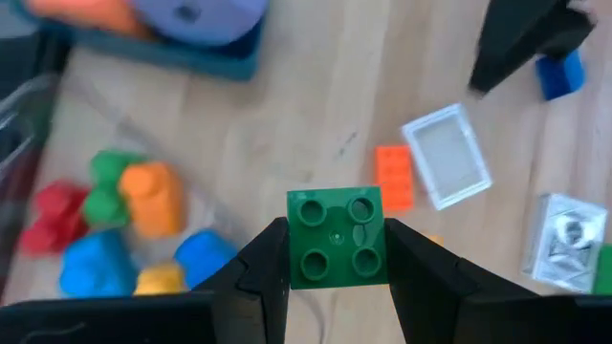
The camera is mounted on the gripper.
1. What width must the gripper clear to close on the orange brick seen at (x=394, y=168)? Use a full sentence.
The breadth of the orange brick seen at (x=394, y=168) is about 35 mm.
2. Of the orange brick seen at (x=394, y=168) and the big blue brick seen at (x=100, y=271), which has the smaller depth? Use a full sentence.
Of the orange brick seen at (x=394, y=168) and the big blue brick seen at (x=100, y=271), the lower depth value goes to the big blue brick.
3. Check the length of the orange brick seen at (x=394, y=168). Use a full sentence.
The longest side of the orange brick seen at (x=394, y=168) is approximately 61 mm.
